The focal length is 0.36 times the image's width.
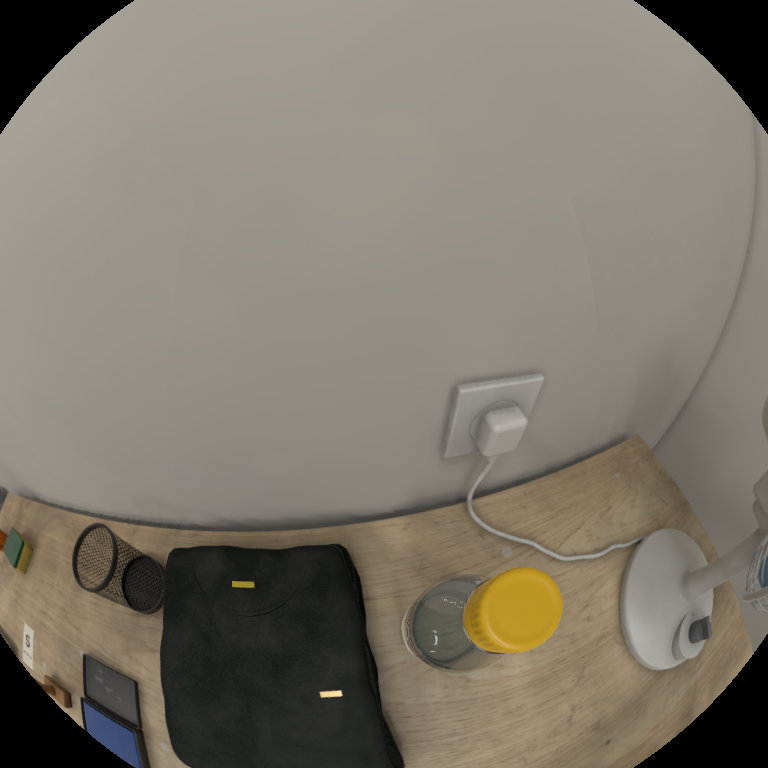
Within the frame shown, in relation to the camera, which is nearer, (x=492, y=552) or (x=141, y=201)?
(x=141, y=201)

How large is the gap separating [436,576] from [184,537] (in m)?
0.312

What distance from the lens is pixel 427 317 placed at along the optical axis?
167mm

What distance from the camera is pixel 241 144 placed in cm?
8.5

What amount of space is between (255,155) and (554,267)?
19.7 cm

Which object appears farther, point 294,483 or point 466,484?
point 466,484

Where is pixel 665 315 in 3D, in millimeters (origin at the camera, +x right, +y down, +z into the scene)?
(356, -87, 210)

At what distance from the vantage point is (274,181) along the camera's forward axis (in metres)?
0.102

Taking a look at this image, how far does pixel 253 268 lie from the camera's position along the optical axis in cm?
12.8

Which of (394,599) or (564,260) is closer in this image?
(564,260)

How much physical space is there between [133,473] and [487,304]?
1.245 ft

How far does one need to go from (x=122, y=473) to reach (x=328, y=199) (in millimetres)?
345

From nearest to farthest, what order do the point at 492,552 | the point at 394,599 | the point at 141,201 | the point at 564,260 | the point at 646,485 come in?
the point at 141,201
the point at 564,260
the point at 394,599
the point at 492,552
the point at 646,485

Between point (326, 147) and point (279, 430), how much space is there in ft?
0.627

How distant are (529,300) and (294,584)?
1.003ft

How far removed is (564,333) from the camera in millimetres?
196

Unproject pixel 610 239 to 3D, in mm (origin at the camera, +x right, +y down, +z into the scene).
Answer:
(181, -115, 146)

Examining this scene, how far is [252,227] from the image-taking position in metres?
0.114

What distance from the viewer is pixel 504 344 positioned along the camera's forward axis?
192mm

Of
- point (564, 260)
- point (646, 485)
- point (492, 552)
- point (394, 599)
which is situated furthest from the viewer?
point (646, 485)

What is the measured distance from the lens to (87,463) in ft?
0.600

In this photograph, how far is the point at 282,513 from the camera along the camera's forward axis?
0.931 feet

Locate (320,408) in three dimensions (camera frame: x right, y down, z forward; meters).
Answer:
(-0.046, 0.018, 0.196)
